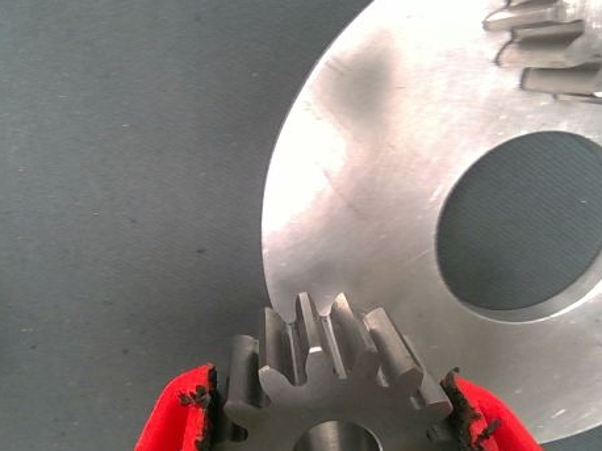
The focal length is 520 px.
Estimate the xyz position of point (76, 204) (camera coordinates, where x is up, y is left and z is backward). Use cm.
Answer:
(0.5, 5.6, -12.6)

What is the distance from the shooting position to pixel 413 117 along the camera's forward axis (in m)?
0.121

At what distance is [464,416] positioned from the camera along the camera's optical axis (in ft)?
0.266

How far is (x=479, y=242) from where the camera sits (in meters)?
0.139

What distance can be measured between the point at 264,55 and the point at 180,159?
0.031m

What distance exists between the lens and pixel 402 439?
83mm

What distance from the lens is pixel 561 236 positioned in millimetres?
141

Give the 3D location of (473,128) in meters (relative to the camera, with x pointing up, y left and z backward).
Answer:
(0.022, -0.040, -0.123)

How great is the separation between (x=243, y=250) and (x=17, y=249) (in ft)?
0.190

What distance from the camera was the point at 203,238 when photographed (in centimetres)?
13.2

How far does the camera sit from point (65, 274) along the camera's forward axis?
13.1cm

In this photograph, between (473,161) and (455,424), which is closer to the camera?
(455,424)

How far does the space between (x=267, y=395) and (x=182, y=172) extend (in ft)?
0.218

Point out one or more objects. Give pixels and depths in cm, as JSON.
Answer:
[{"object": "smaller gear", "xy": [334, 438], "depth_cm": 9.2}, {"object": "round silver plate", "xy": [375, 208], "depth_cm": 12.7}]

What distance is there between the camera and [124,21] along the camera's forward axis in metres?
0.116

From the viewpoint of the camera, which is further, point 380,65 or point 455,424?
point 380,65

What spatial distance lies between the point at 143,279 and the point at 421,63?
0.086 metres

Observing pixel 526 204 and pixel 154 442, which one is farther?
pixel 526 204
